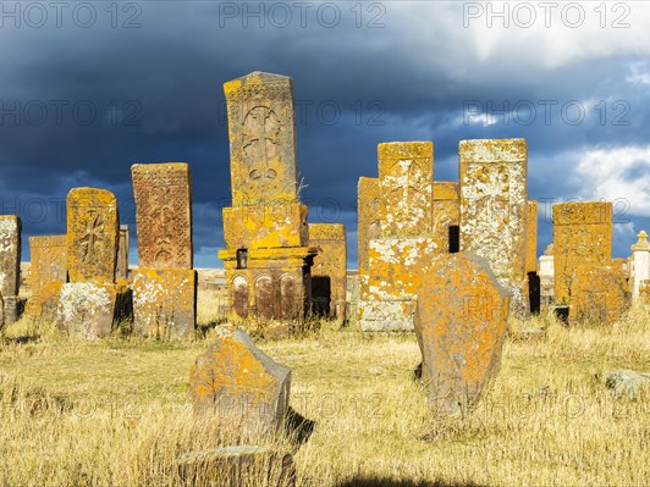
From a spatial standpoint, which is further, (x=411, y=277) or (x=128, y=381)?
(x=411, y=277)

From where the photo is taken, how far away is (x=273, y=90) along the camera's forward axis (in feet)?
37.5

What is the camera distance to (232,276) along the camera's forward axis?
37.9 feet

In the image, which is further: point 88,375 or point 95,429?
point 88,375

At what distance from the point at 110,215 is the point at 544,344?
775cm

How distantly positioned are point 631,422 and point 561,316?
6.54m

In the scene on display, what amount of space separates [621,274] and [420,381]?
5761mm

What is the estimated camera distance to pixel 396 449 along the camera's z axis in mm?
4953

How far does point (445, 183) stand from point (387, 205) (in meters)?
5.39

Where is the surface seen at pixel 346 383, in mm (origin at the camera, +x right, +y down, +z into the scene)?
(219, 1440, 7427)

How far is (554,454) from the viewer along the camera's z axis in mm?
4750

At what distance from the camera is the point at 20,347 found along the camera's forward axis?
1065 centimetres

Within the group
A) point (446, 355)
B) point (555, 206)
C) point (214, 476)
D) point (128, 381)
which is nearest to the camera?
point (214, 476)

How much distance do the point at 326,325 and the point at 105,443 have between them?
7474mm

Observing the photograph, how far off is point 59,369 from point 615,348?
696 cm

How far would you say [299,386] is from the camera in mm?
7252

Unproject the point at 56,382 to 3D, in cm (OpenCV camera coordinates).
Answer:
(-297, 154, 809)

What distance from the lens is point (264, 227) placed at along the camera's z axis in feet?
37.4

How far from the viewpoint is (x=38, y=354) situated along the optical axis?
10422 mm

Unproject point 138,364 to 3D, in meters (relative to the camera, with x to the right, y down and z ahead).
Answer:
(-2.42, 1.57, 9.48)

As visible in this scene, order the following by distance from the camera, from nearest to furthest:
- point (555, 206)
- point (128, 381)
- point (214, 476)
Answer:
1. point (214, 476)
2. point (128, 381)
3. point (555, 206)

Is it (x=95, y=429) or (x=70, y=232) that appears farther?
(x=70, y=232)

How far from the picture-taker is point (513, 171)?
36.8 ft
